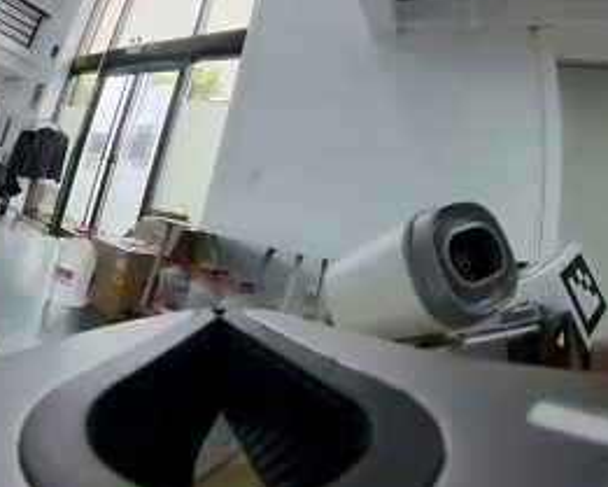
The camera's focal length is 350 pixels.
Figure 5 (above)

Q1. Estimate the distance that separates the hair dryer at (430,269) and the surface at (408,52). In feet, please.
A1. 8.4 ft or so.

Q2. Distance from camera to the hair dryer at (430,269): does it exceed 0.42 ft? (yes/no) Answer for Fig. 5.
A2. Yes.

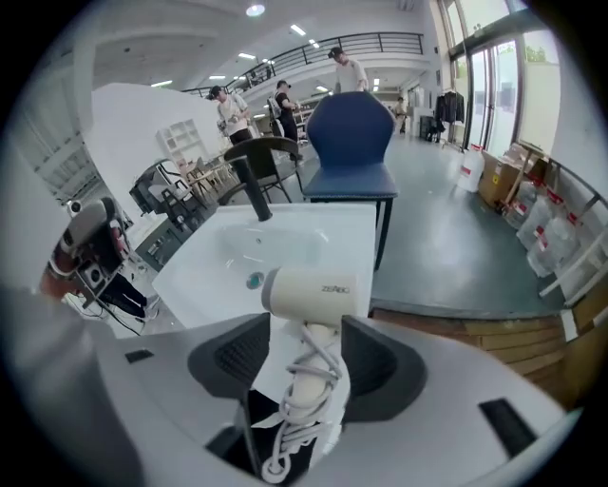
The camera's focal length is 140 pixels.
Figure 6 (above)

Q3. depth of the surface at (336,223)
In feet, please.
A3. Its depth is about 1.1 ft.

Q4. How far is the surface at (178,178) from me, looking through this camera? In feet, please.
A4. The camera is 5.5 ft from the surface at (178,178).

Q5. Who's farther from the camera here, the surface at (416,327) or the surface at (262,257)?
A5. The surface at (416,327) is further.

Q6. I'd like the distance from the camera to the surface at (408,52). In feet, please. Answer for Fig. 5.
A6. About 7.4 ft from the camera.

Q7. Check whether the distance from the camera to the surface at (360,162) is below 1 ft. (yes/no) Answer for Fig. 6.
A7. No.

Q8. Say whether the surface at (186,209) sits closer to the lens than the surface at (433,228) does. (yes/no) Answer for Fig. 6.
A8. No.

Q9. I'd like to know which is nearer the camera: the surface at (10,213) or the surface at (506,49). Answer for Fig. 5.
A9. Looks like the surface at (506,49).

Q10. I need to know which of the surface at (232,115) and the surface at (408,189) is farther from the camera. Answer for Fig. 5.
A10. The surface at (232,115) is more distant.

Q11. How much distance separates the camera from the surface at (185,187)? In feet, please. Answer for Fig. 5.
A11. Roughly 10.5 ft from the viewpoint.

